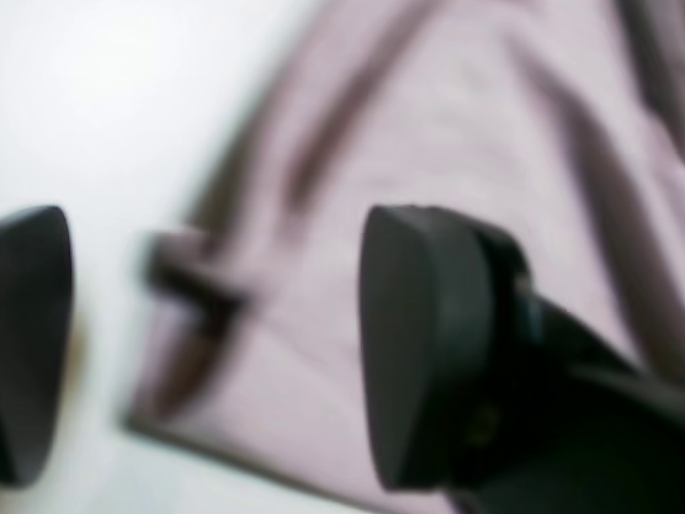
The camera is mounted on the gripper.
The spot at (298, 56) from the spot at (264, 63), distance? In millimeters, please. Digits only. 12
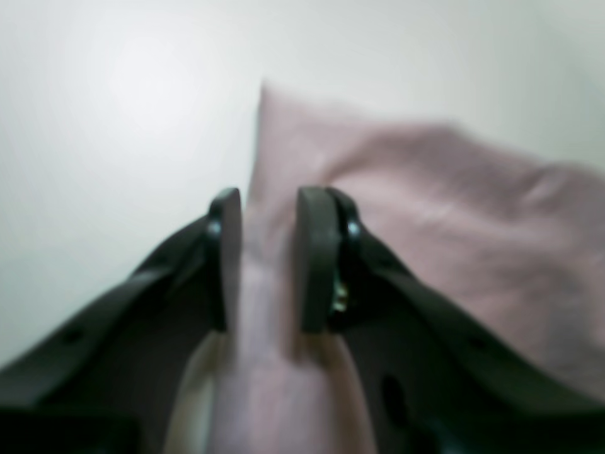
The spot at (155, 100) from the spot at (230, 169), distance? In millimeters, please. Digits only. 41
